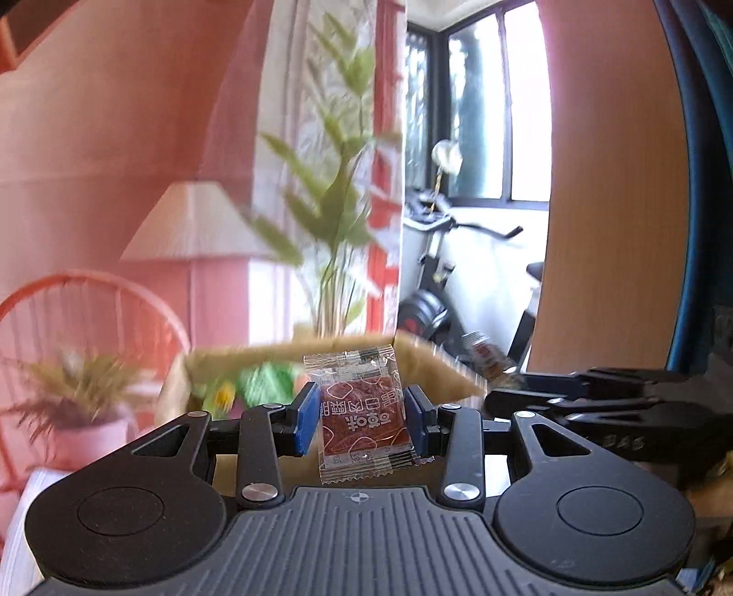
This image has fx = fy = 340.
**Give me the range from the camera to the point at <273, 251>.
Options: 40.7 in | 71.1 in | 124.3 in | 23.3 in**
23.3 in

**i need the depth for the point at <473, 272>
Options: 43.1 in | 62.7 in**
62.7 in

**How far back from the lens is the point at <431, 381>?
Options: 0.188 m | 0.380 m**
0.380 m

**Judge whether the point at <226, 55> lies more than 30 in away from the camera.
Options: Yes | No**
No

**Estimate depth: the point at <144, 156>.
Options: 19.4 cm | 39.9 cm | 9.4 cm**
39.9 cm

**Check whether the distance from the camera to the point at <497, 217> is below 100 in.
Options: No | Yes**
Yes

